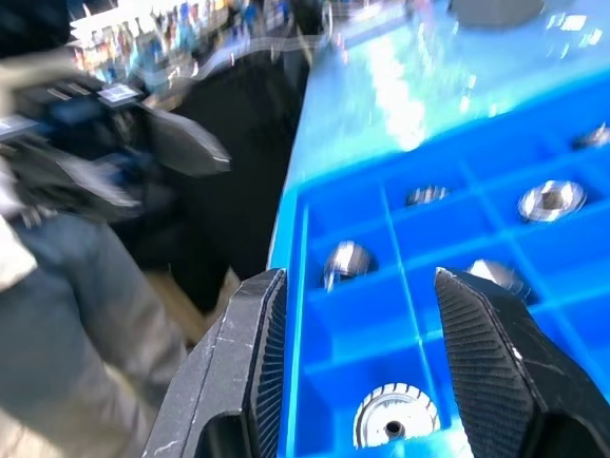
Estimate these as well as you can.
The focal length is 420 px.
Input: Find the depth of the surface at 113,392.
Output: It's about 33.6 inches away.
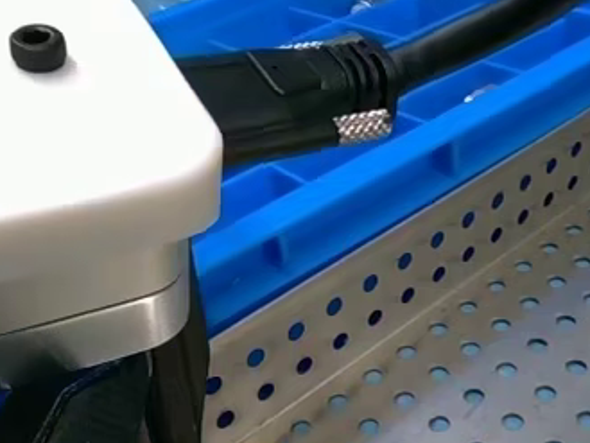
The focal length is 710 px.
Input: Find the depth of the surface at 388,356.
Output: It's about 8.9 inches away.
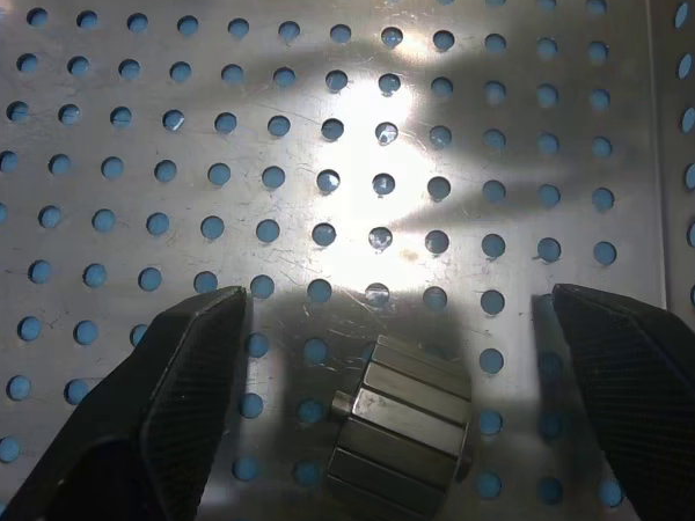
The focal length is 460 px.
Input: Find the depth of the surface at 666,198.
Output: It's about 4.5 inches away.
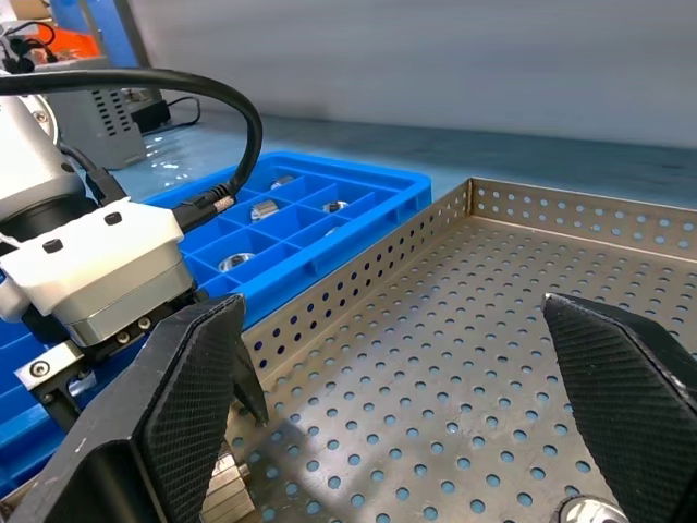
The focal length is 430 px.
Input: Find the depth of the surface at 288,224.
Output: It's about 16.0 inches away.
